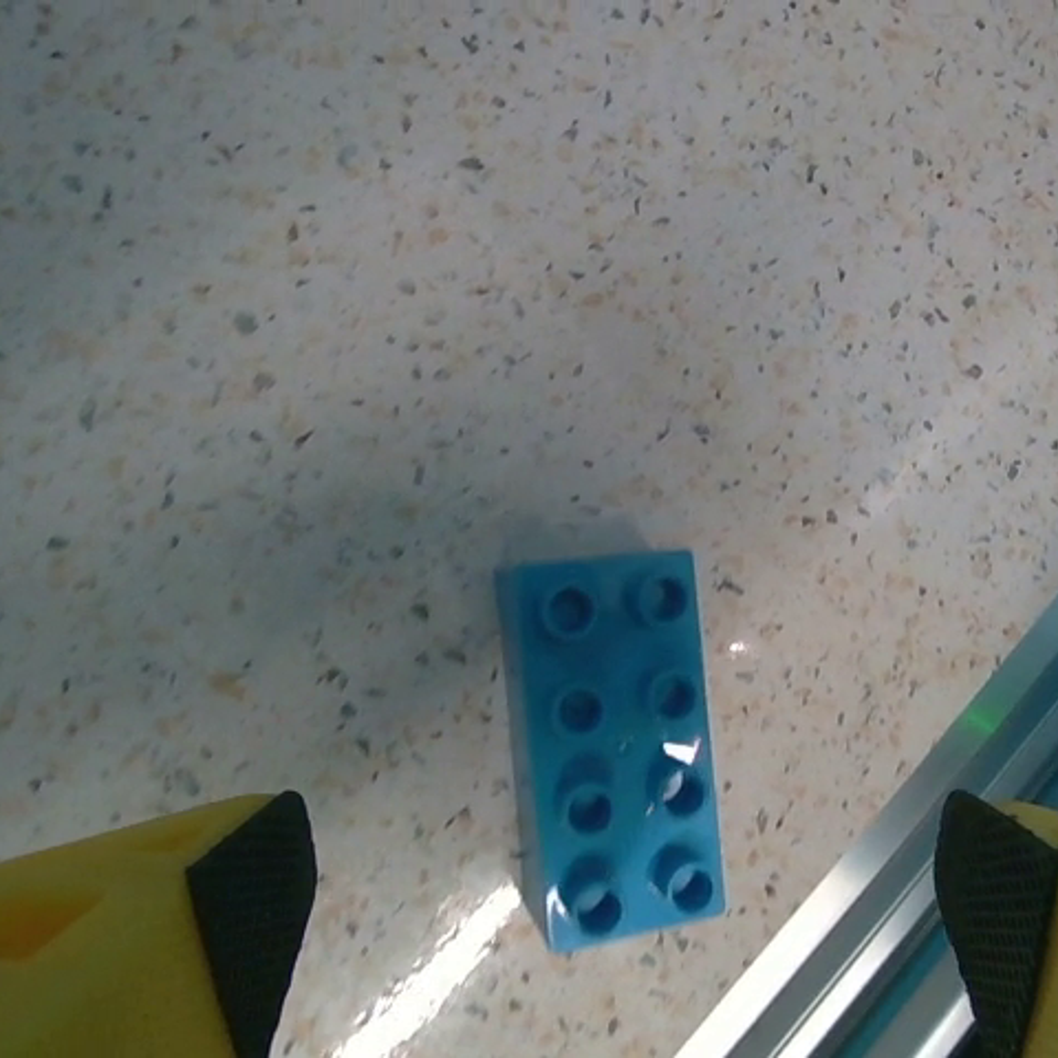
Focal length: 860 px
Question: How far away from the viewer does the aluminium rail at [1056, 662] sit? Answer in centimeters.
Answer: In this image, the depth of the aluminium rail at [1056, 662] is roughly 19.6 cm.

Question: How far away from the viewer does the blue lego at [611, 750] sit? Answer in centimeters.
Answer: In this image, the depth of the blue lego at [611, 750] is roughly 14.1 cm.

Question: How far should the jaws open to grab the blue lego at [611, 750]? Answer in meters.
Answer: Width-wise, the blue lego at [611, 750] comes in at 0.033 m.

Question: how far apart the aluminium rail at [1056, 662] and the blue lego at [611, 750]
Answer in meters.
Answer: The real-world distance between the aluminium rail at [1056, 662] and the blue lego at [611, 750] is approximately 0.117 m.

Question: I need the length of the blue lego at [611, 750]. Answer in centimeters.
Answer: Measured along its longest side, the blue lego at [611, 750] is about 6.2 cm.

